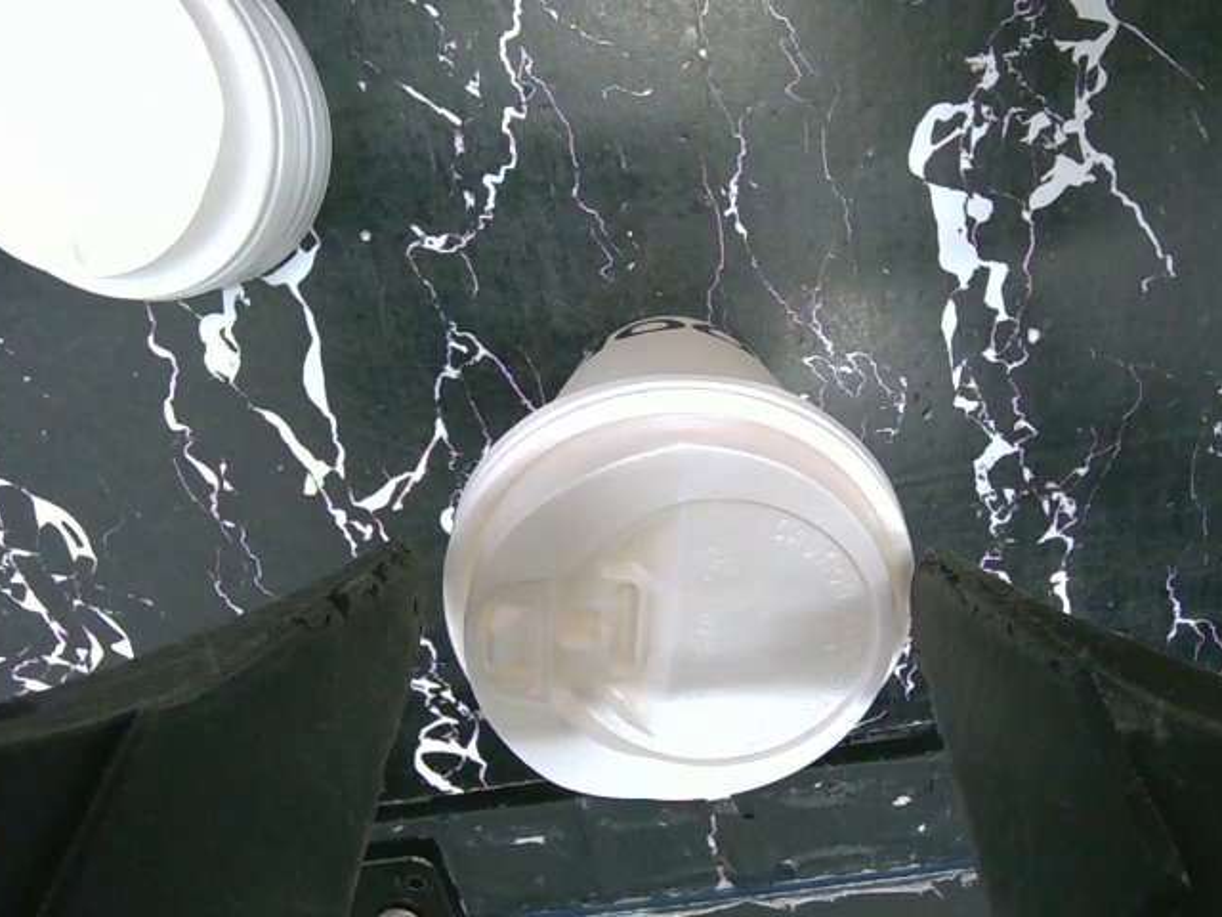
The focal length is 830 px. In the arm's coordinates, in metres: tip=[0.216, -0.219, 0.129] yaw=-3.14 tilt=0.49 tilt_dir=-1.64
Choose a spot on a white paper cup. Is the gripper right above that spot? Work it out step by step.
White paper cup: pixel (678, 554)
Going straight down, the gripper lands at: (665, 564)
Offset right in the image ≈ 0.002 m
Offset up in the image ≈ 0.006 m
Image right, in the arm's axes = (cos(yaw), sin(yaw)) = (cos(-3.14), sin(-3.14)) = (-1.000, -0.002)
Image up, in the arm's axes = (-sin(yaw), cos(yaw)) = (0.002, -1.000)
Move = offset right × image right + offset up × image up = 0.002 × (-1.000, -0.002) + 0.006 × (0.002, -1.000) = (-0.002, -0.006) m
Target = tip + move = (0.216, -0.219) + (-0.002, -0.006) = (0.214, -0.225) m
Length of the move = √((-0.002)² + (-0.006)²) = 0.006 m
Lined up (within 0.02 m)? 0.006 < 0.02, so yes
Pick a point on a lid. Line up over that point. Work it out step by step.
Lid: pixel (71, 109)
Going straight down, the gripper lands at: (665, 564)
Offset right in the image ≈ -0.135 m
Offset up in the image ≈ 0.077 m
Image right, in the arm's axes = (cos(yaw), sin(yaw)) = (cos(-3.14), sin(-3.14)) = (-1.000, -0.002)
Image up, in the arm's axes = (-sin(yaw), cos(yaw)) = (0.002, -1.000)
Move = offset right × image right + offset up × image up = -0.135 × (-1.000, -0.002) + 0.077 × (0.002, -1.000) = (0.135, -0.077) m
Target = tip + move = (0.216, -0.219) + (0.135, -0.077) = (0.351, -0.296) m
Length of the move = √(0.135² + (-0.077)²) = 0.155 m
Lined up before the move (within 0.02 m)? 0.155 ≥ 0.02, so no
